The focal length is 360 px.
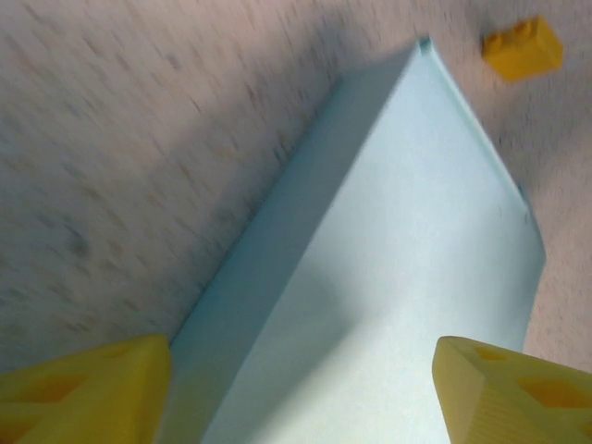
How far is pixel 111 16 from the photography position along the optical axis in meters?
0.10

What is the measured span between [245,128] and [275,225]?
3.8cm

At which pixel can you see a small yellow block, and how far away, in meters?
[523, 48], 0.212 meters

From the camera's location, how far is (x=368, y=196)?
0.356 ft

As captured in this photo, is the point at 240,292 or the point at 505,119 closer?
the point at 240,292

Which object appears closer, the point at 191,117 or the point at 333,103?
the point at 191,117

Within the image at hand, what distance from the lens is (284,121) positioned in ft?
0.45

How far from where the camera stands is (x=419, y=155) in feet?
0.40

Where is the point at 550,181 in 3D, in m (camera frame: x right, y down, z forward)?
(0.211, -0.033, 0.295)

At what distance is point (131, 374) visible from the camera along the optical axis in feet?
0.24

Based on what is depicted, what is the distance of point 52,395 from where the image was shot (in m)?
0.07

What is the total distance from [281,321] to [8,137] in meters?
0.08

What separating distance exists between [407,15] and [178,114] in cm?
13.7

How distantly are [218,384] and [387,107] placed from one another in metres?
0.09

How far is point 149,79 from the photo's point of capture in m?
0.11

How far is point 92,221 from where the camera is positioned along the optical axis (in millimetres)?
100

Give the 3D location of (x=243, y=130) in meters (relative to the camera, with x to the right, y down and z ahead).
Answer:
(-0.019, -0.032, 0.128)

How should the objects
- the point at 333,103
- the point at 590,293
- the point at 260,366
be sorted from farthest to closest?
the point at 590,293
the point at 333,103
the point at 260,366
